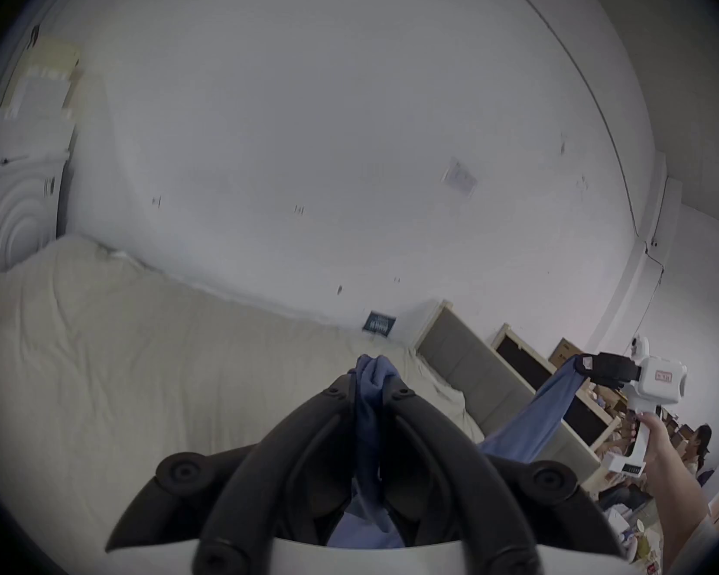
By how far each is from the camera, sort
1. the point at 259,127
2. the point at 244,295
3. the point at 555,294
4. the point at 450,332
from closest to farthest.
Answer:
the point at 259,127
the point at 244,295
the point at 450,332
the point at 555,294

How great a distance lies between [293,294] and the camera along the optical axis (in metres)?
1.17

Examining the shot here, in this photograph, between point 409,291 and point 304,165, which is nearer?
point 304,165

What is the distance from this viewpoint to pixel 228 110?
730 millimetres

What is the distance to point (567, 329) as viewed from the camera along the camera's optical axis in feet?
7.91

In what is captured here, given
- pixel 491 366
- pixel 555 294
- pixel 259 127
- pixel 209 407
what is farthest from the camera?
pixel 555 294

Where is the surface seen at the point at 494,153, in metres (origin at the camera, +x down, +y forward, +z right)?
(-0.759, 1.120, 0.763)

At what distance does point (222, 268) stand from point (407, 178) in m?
0.95

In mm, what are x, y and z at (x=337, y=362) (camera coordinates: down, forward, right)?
(306, 972, -90)

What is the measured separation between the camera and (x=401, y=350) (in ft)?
4.23

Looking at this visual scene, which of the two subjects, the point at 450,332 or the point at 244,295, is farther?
the point at 450,332

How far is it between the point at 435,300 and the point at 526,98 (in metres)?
1.46

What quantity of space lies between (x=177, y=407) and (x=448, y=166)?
1.43 m

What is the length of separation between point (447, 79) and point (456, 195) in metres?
0.63

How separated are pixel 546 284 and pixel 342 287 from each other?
72.83 inches

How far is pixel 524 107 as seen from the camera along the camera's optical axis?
101.5 cm

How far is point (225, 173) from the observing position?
33.43 inches

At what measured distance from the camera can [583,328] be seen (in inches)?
104.40

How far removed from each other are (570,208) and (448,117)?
4.787 ft

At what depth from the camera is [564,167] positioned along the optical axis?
1298 mm

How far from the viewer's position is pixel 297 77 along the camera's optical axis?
738 mm

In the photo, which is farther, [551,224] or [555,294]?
[555,294]

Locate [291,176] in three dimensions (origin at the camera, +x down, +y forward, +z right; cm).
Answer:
(-45.9, 93.4, -28.9)
